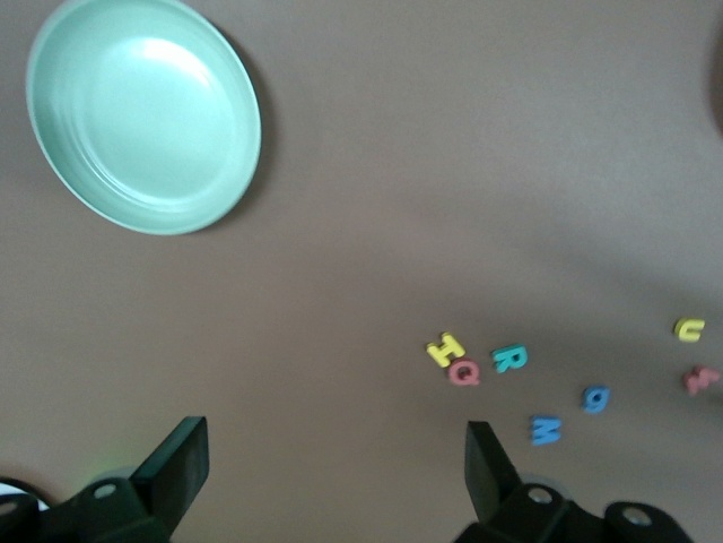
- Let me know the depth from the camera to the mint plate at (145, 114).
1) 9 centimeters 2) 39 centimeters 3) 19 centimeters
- 2
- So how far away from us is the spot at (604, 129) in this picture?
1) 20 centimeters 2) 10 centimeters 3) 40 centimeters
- 3
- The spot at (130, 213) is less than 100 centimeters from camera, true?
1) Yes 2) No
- 1
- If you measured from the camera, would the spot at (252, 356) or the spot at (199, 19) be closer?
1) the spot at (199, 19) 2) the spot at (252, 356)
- 1
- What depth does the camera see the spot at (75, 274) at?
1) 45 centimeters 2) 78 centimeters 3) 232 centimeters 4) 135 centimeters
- 1
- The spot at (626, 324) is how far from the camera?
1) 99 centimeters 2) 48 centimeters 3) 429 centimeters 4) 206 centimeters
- 2
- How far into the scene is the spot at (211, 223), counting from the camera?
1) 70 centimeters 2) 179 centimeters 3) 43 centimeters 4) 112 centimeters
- 3
